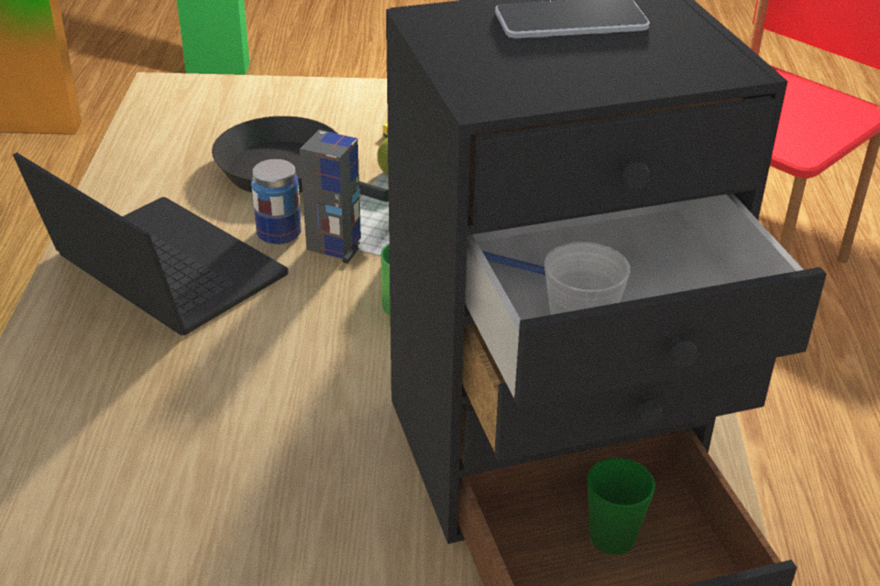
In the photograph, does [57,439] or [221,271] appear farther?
[221,271]

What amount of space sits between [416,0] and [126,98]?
2.351 metres

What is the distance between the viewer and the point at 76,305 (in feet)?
6.023

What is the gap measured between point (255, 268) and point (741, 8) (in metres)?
3.194

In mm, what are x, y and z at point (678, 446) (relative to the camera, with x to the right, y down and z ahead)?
(311, 200, 1523)

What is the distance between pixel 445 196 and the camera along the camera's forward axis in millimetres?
1196

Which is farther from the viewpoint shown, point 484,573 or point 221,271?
point 221,271

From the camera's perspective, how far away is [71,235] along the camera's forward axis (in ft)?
6.047

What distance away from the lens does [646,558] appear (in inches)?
56.20

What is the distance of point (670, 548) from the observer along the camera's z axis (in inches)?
56.77

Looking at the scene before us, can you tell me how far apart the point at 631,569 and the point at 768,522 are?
3.677 feet

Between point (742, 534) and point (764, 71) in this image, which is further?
point (742, 534)

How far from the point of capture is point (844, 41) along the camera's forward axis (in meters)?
2.906

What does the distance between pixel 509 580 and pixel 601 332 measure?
1.153ft

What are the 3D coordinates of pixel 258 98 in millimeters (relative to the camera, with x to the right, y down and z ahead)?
(-373, -399, 2393)

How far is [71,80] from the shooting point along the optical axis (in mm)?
3613

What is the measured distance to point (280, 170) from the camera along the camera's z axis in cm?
192.3
